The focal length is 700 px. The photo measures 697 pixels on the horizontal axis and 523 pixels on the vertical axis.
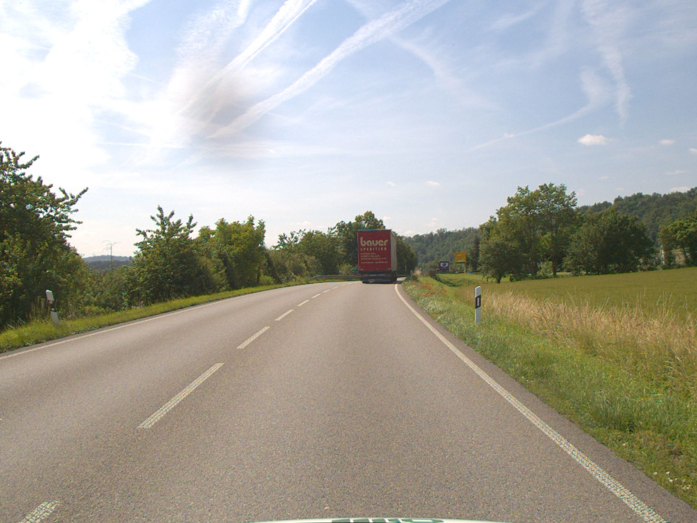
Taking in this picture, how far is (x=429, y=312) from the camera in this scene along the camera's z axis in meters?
20.8

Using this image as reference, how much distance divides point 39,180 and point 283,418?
32643mm

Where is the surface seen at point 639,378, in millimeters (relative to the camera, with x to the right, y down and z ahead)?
(3869, 1490, 9361)

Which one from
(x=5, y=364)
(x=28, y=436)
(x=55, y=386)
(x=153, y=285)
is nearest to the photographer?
(x=28, y=436)

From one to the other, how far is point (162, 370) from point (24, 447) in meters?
3.95

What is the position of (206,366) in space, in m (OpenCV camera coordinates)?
(-2.04, 1.44, 10.14)

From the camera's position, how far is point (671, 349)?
9488 mm

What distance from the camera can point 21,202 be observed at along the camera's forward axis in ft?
101

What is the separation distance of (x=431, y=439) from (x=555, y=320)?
11.1 m

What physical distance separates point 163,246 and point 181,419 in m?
31.2

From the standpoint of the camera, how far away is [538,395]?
820 centimetres

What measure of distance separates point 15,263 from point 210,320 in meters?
12.6

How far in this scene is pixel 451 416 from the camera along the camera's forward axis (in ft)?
23.1

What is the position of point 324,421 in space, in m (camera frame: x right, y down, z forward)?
(-0.23, 1.45, 6.71)

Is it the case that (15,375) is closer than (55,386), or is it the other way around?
(55,386)

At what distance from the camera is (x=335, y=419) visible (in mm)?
6816

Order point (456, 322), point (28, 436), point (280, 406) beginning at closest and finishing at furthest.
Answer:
point (28, 436) < point (280, 406) < point (456, 322)

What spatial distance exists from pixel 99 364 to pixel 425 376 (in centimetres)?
481

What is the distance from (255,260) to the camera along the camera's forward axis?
54290 millimetres

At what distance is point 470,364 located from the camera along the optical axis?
1059cm

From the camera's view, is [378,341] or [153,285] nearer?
[378,341]

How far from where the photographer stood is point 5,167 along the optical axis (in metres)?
30.5

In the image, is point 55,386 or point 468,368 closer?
point 55,386
